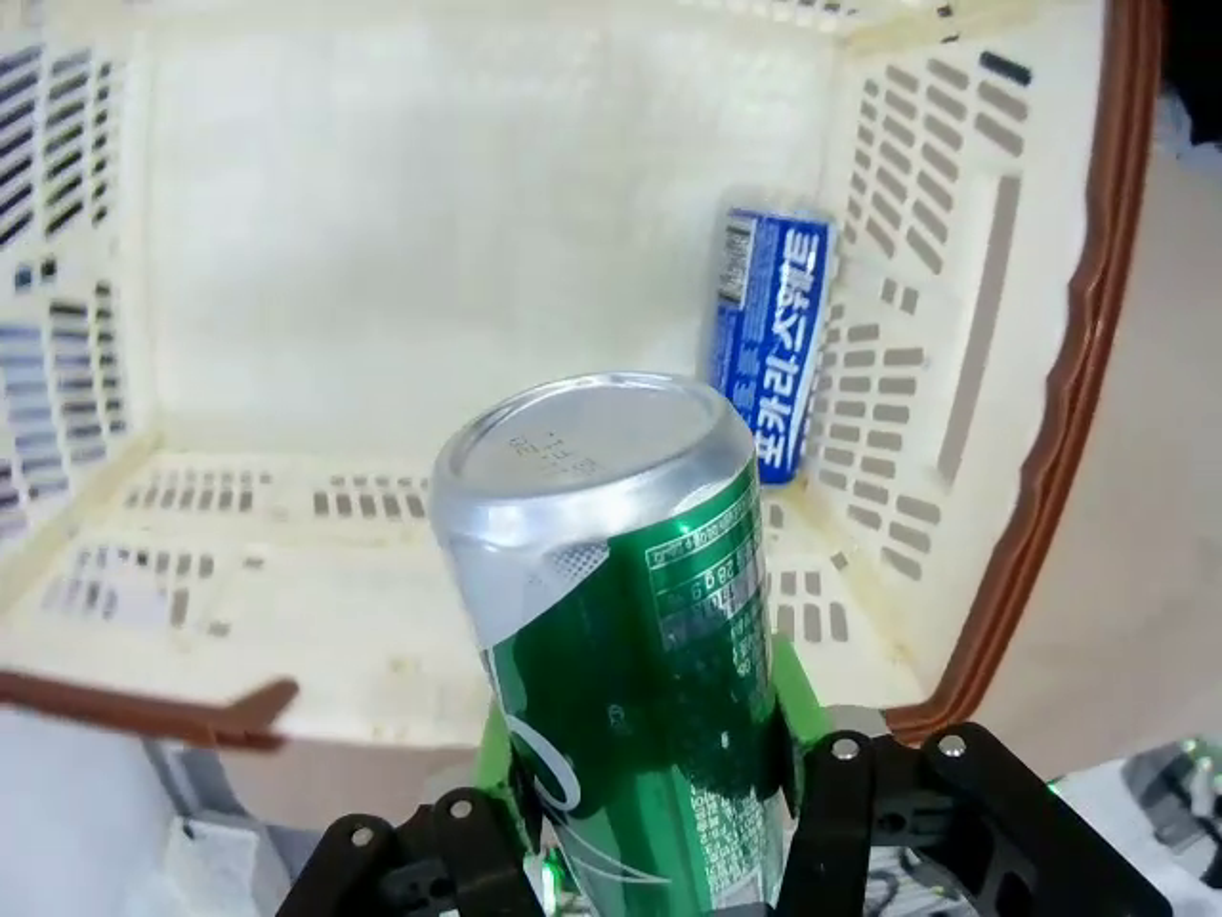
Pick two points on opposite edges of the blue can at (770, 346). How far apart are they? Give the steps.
True size ~ 5.2 cm
Opposite edges: (711, 338), (817, 353)
Size in the image = sqrt((817 - 711)**2 + (353 - 338)**2) = 107 px
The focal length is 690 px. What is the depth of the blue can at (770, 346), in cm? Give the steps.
Depth = focal length * true size / size in the image = 690 * 5.2 / 107 = 33.5 cm
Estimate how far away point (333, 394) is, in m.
0.337
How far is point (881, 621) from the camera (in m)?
0.249
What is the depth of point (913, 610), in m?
0.228
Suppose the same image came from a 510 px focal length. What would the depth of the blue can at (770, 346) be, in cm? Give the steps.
Depth = focal length * true size / size in the image = 510 * 5.2 / 107 = 24.8 cm
